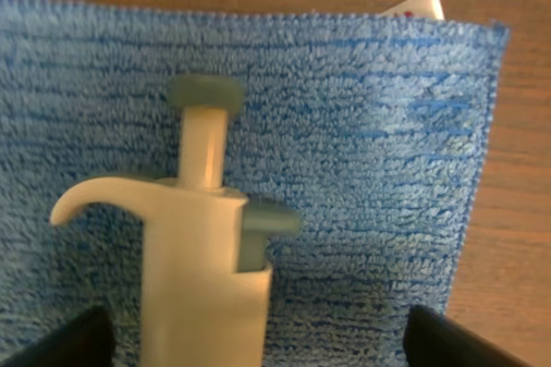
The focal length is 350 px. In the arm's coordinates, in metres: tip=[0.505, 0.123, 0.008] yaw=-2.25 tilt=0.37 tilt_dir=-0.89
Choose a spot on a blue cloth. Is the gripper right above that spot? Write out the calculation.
Blue cloth: pixel (377, 163)
Spot straight below the gripper: (250, 327)
Offset right in the image ≈ 0.035 m
Offset up in the image ≈ 0.045 m
Image right, in the arm's axes = (cos(yaw), sin(yaw)) = (cos(-2.25), sin(-2.25)) = (-0.628, -0.778)
Image up, in the arm's axes = (-sin(yaw), cos(yaw)) = (0.778, -0.628)
Move = offset right × image right + offset up × image up = 0.035 × (-0.628, -0.778) + 0.045 × (0.778, -0.628) = (0.013, -0.055) m
New position = tip + move = (0.505, 0.123) + (0.013, -0.055) = (0.518, 0.068) m
Distance to move = √(0.013² + (-0.055)²) = 0.057 m
Lined up (within 0.02 m)? 0.057 ≥ 0.02, so no
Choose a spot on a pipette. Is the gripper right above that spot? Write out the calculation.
Pipette: pixel (203, 284)
Spot straight below the gripper: (250, 327)
Offset right in the image ≈ -0.012 m
Offset up in the image ≈ 0.016 m
Image right, in the arm's axes = (cos(yaw), sin(yaw)) = (cos(-2.25), sin(-2.25)) = (-0.628, -0.778)
Image up, in the arm's axes = (-sin(yaw), cos(yaw)) = (0.778, -0.628)
Move = offset right × image right + offset up × image up = -0.012 × (-0.628, -0.778) + 0.016 × (0.778, -0.628) = (0.020, -0.001) m
New position = tip + move = (0.505, 0.123) + (0.020, -0.001) = (0.525, 0.122) m
Distance to move = √(0.020² + (-0.001)²) = 0.02002 m
Lined up (within 0.02 m)? 0.02002 ≥ 0.02, so no
